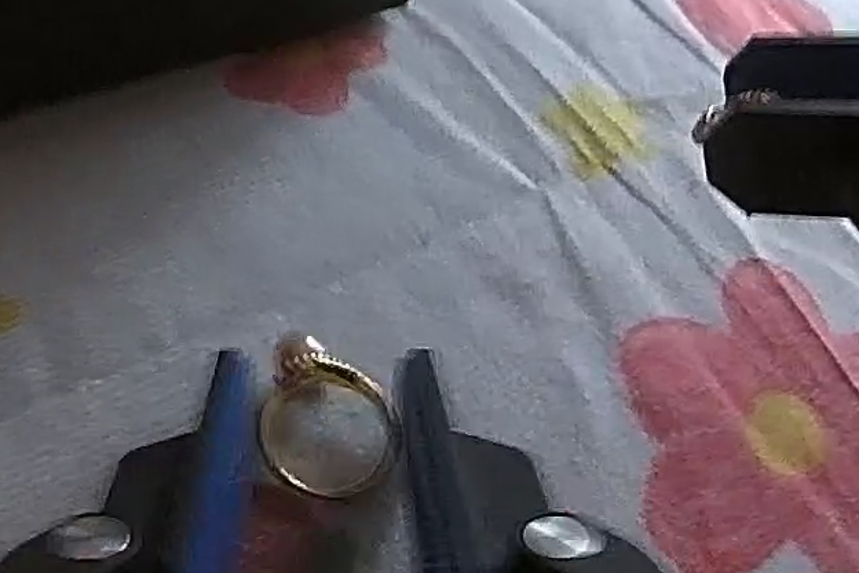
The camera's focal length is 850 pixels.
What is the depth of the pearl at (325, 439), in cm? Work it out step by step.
Real span ≈ 2.2 cm
Edge pixels: (316, 497), (339, 360)
Span in the image = sqrt((339 - 316)^2 + (497 - 360)^2) = 139 px
Distance = focal length * real span / span in the image = 850 * 2.2 / 139 = 13.5 cm
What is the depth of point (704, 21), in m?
0.20
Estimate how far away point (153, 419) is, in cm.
12.7
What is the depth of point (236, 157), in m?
0.16
